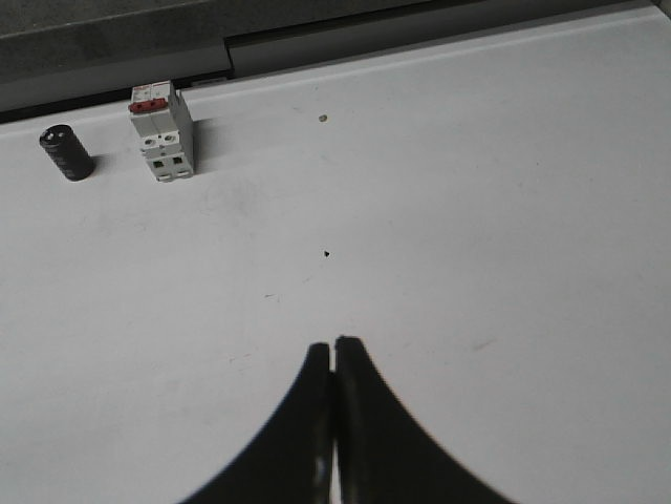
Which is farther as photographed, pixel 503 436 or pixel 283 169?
pixel 283 169

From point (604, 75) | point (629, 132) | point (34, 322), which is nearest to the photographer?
point (34, 322)

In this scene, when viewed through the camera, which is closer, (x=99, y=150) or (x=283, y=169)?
(x=283, y=169)

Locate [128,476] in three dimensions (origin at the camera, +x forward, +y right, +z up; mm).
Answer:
(330, -129, -150)

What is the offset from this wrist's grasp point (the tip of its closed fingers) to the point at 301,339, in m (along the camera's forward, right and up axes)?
(0.259, -0.025, -0.041)

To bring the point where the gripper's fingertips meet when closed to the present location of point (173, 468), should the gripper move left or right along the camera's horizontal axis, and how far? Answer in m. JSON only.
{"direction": "left", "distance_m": 0.104}

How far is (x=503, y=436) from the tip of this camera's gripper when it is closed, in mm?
246

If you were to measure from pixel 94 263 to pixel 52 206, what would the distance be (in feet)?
0.29

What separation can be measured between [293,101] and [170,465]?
360mm

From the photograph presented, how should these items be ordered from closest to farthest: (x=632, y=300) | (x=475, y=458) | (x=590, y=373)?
1. (x=475, y=458)
2. (x=590, y=373)
3. (x=632, y=300)

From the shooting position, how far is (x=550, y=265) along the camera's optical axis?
0.39 meters

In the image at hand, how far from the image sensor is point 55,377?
377 mm

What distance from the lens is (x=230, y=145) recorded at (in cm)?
50.8

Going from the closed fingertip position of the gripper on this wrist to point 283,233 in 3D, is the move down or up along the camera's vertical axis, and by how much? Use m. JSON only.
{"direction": "up", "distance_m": 0.037}

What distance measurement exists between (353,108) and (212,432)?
13.04 inches

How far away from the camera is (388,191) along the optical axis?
45.2 cm

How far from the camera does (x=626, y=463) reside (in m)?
0.30

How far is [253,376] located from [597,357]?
0.23 meters

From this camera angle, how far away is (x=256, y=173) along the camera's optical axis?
48.2 centimetres

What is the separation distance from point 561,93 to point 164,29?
15.25 inches

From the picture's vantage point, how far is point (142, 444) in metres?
0.34

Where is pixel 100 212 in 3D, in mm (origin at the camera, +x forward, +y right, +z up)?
(471, -210, 25)

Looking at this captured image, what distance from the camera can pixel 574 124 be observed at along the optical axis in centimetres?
47.6

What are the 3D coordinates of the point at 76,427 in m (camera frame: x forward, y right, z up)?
(0.353, -0.173, -0.127)

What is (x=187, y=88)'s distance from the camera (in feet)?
1.85

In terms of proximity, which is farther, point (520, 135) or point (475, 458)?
point (520, 135)

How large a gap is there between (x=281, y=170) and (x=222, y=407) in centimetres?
22.2
